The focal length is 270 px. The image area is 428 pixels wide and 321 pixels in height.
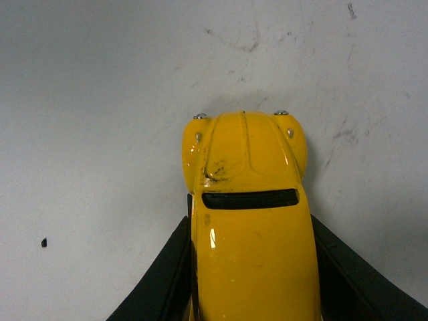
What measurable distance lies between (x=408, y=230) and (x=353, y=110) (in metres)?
0.057

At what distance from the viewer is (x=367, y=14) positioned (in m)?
0.133

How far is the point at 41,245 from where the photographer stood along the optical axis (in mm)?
112

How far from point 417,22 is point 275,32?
0.072 meters

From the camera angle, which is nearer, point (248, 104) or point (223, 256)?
point (223, 256)

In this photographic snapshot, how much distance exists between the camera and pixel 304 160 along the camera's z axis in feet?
0.329

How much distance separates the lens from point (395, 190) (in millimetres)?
115

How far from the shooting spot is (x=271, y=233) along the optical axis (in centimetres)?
7.8

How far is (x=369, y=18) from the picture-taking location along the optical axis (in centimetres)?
13.2

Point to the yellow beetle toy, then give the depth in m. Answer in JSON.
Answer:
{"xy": [249, 221], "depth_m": 0.080}

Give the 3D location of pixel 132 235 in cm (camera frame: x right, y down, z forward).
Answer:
(-3.5, 3.0, 11.2)

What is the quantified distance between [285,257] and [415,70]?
4.60 inches

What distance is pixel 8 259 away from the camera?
0.364 feet

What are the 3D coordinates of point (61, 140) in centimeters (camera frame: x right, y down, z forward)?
(-6.9, -1.1, 12.0)

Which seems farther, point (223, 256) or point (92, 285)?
point (92, 285)

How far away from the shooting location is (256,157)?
0.298 ft

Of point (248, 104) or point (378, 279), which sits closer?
point (378, 279)

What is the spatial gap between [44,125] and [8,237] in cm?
5.1
